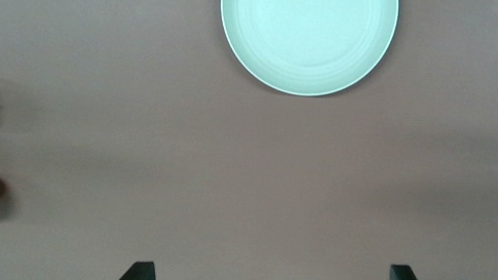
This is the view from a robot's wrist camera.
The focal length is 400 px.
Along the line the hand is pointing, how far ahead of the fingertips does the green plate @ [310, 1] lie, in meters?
Approx. 0.388 m
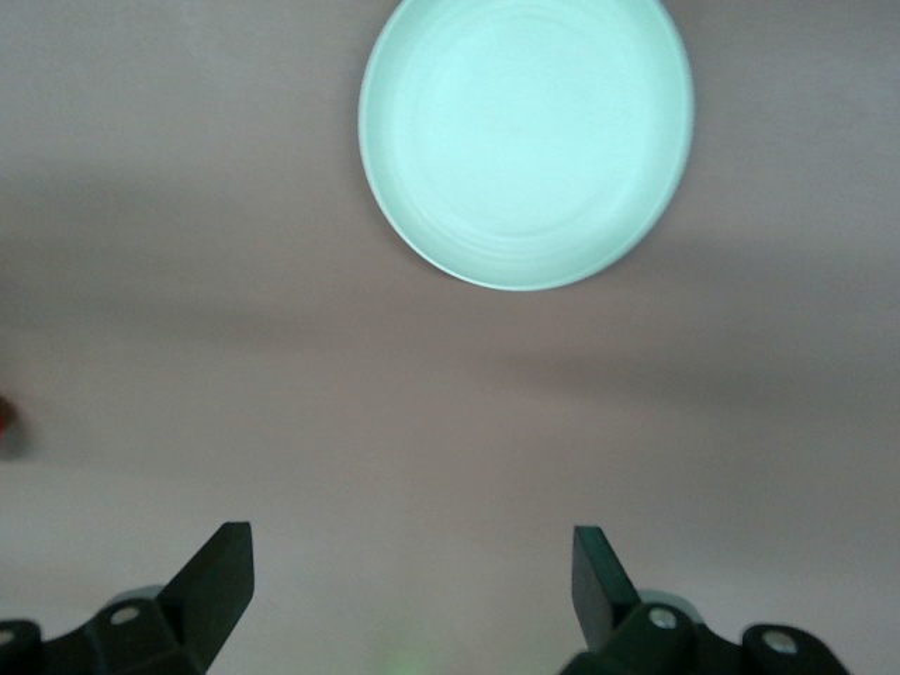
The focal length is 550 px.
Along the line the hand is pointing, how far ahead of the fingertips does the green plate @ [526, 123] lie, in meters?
Approx. 0.255 m
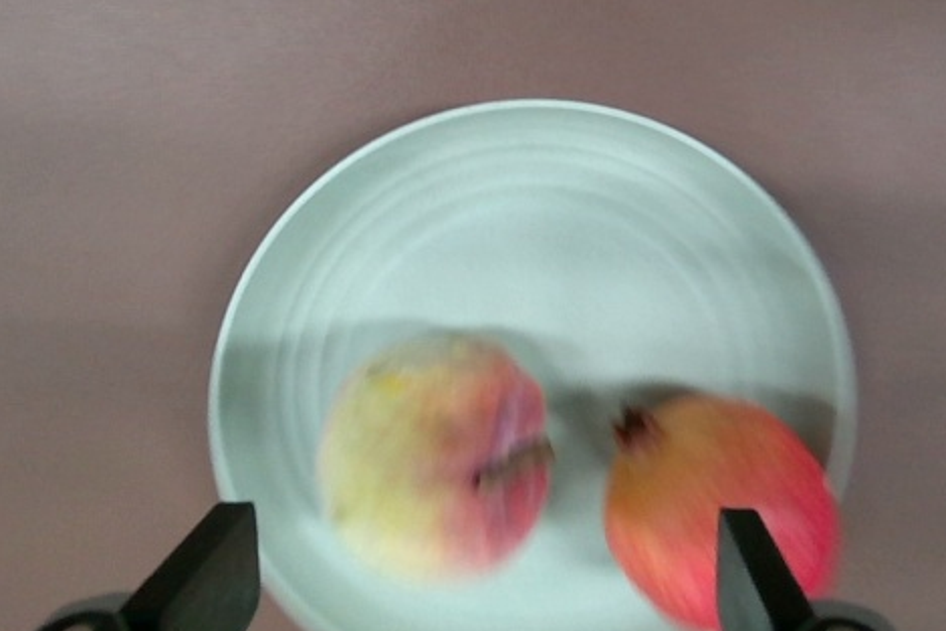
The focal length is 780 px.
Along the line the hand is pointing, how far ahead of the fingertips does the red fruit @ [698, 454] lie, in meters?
Approx. 0.091 m
